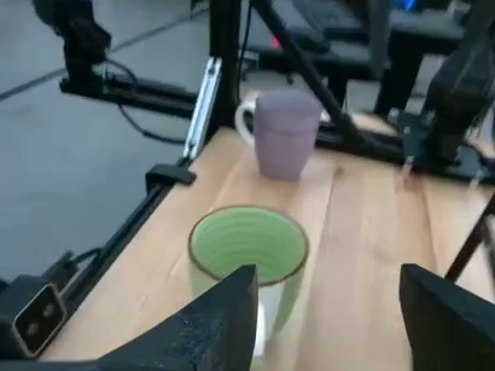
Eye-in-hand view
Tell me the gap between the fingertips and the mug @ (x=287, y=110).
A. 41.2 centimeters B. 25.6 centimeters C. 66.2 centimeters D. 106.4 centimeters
A
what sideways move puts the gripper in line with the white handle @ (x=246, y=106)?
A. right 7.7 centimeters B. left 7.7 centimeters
B
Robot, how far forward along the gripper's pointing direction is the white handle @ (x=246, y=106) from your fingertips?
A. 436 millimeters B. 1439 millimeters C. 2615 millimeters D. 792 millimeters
A
